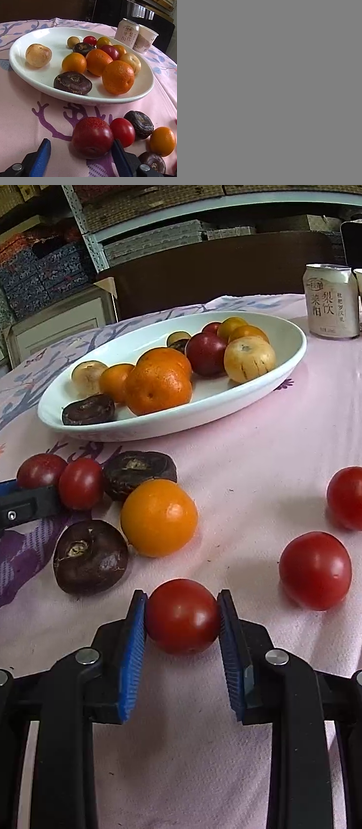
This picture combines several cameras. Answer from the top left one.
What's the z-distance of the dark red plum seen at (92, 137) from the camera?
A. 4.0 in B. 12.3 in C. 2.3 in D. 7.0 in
A. 4.0 in
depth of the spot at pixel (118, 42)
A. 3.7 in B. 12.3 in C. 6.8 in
B. 12.3 in
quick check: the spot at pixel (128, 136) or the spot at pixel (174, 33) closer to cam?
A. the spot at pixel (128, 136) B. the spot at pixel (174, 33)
A. the spot at pixel (128, 136)
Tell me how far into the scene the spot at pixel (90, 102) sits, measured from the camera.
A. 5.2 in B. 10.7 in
A. 5.2 in
